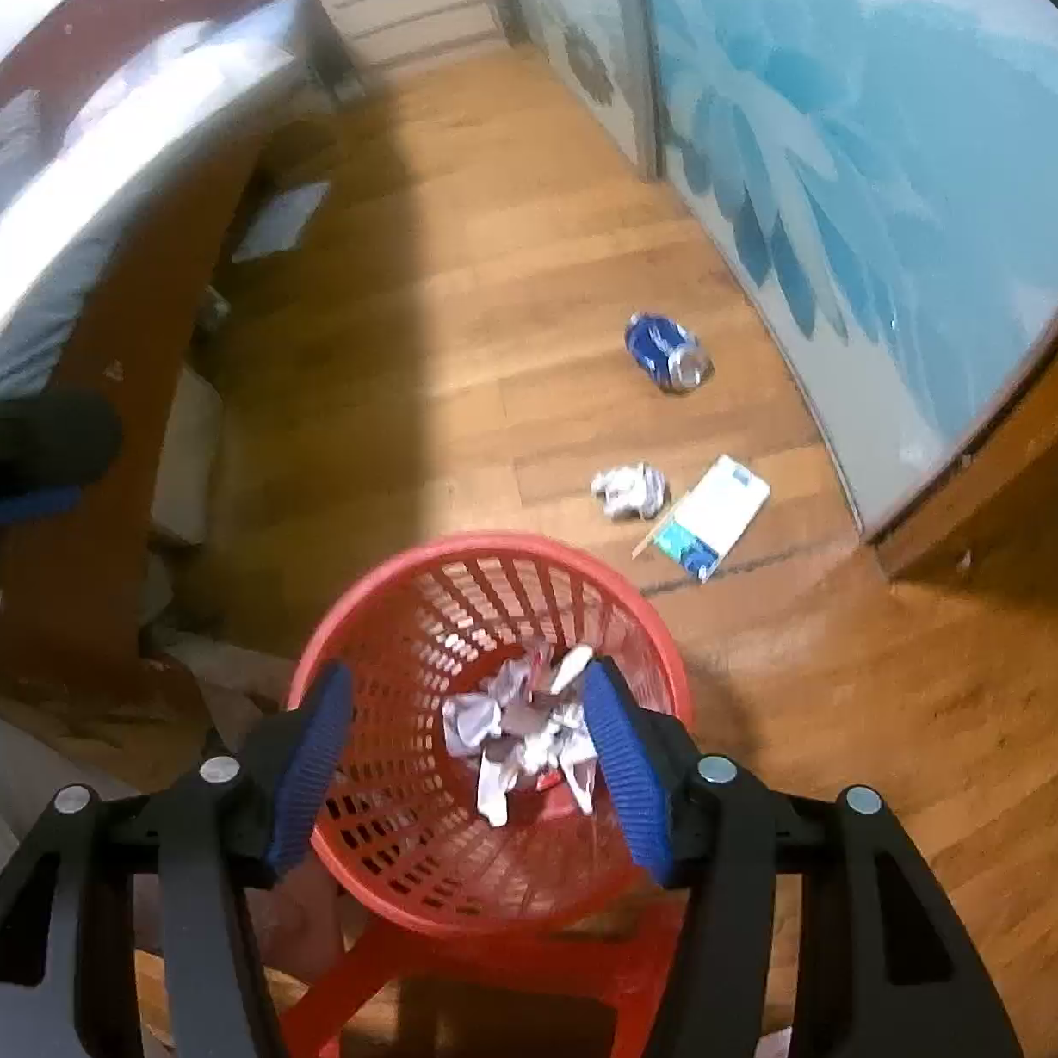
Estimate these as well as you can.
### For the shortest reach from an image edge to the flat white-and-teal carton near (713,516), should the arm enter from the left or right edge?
right

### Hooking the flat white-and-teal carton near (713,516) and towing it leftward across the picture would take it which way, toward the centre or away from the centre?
toward the centre

